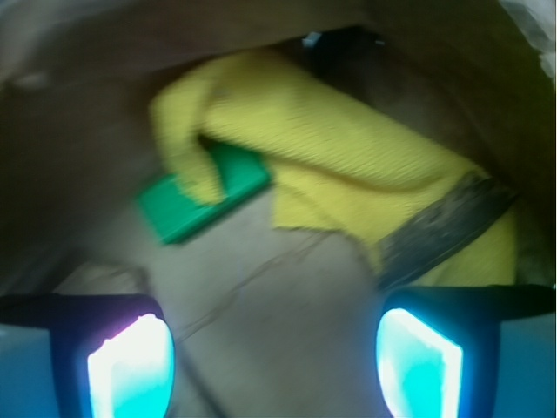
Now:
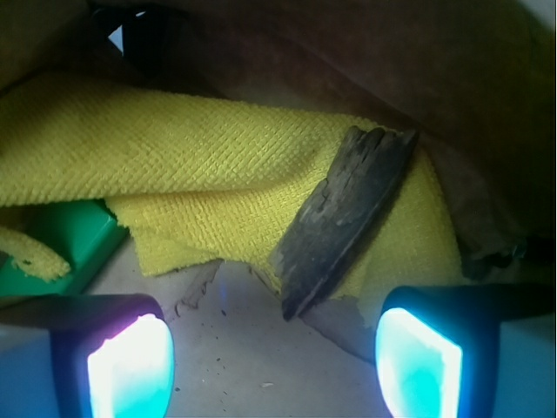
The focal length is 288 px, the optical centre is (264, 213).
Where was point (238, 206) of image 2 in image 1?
[367, 198]
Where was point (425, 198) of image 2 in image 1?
[505, 236]
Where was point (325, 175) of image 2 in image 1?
[440, 197]
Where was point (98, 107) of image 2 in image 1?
[305, 92]
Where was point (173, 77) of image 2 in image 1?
[338, 79]
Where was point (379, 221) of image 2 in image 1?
[470, 242]
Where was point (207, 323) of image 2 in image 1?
[305, 275]
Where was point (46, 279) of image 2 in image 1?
[197, 203]
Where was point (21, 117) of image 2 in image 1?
[252, 77]
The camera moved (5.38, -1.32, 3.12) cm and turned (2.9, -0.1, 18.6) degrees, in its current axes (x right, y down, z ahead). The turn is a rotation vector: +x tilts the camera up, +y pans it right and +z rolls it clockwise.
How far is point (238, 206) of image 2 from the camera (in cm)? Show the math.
In image 1: (367, 198)
Lens distortion: small
Corrected for the turn = (367, 198) rotated by (-2.9, 0.1, -18.6) degrees = (359, 180)
Parallax in x = 359 - 238 = 121 px
Pixels from centre = 359 - 264 = 95 px
Depth = (focal length * move right - pixels from centre * move ahead) / parallax = (288 * 5.38 - 95 * 3.12) / 121 = (1549.44 - 296.4) / 121 = 1253.04 / 121 = 10.4 cm
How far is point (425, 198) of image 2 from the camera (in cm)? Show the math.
In image 1: (505, 236)
Lens distortion: too large to triangulate
Depth by eye: about 8.4 cm
